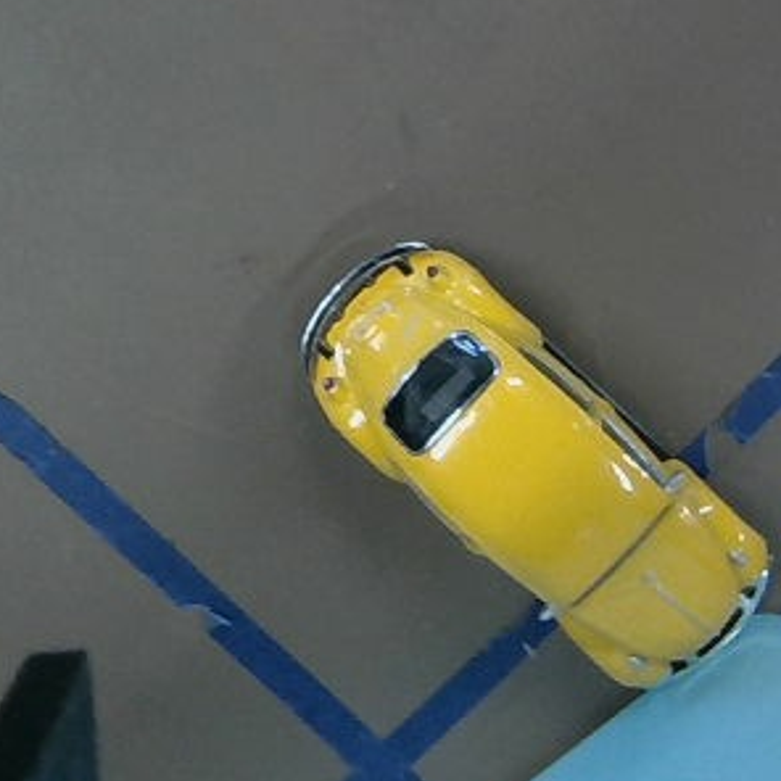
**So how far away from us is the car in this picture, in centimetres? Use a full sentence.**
The car has a depth from the camera of 25.8 cm.

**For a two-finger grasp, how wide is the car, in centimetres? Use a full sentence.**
The width of the car is 4.4 cm.

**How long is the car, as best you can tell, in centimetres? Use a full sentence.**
The overall length of the car works out to 12.0 cm.

